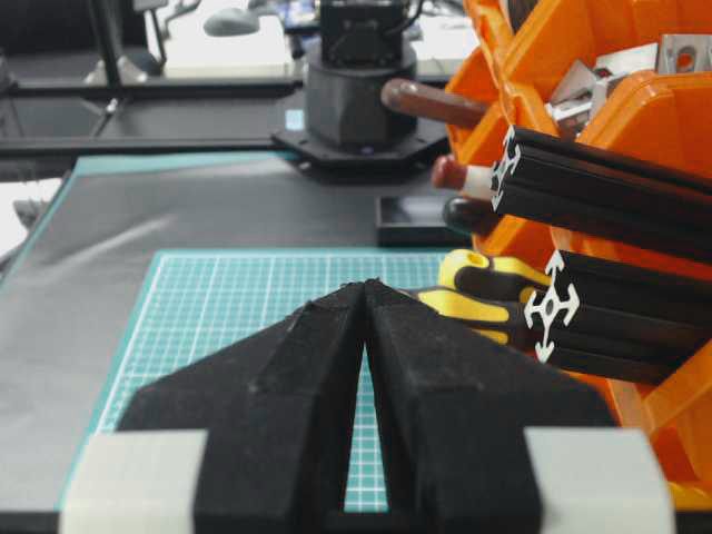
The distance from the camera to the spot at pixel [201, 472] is 2.6 in.
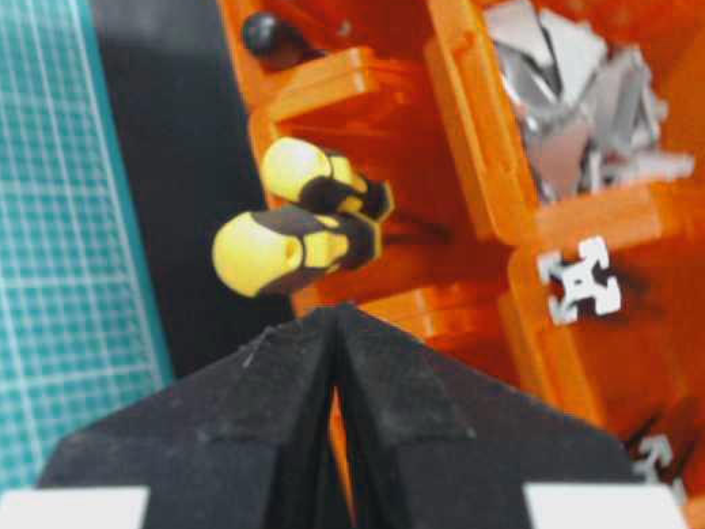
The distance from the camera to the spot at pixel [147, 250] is 19.8 in.
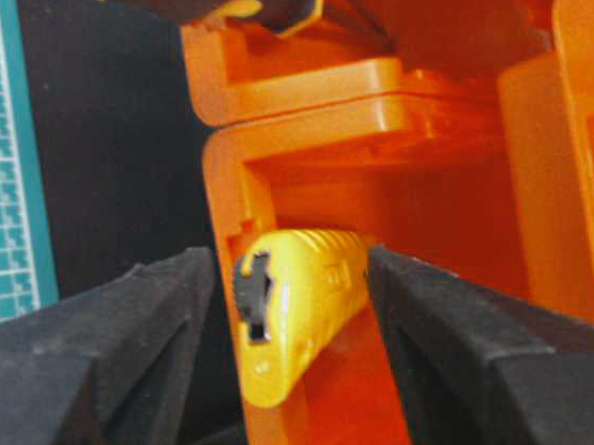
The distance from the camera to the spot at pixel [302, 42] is 10.8 in.
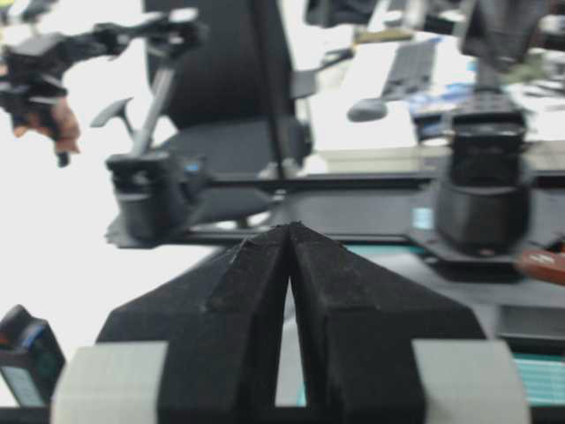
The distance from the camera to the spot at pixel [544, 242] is 26.5 in.
